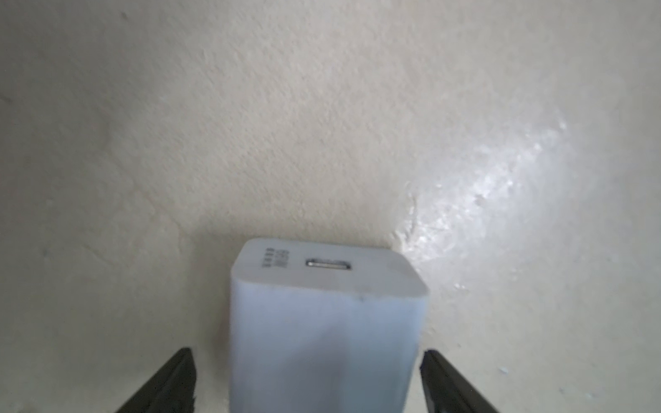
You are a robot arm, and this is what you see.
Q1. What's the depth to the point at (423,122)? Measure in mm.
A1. I'd estimate 86mm.

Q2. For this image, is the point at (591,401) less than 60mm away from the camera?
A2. No.

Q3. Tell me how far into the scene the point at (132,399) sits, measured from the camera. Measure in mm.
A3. 63mm, roughly.

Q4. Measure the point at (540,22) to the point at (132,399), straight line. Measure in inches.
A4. Somewhere around 5.5in.

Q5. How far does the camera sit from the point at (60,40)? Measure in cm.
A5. The camera is 7.3cm from the point at (60,40).

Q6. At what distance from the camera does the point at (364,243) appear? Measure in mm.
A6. Somewhere near 95mm.

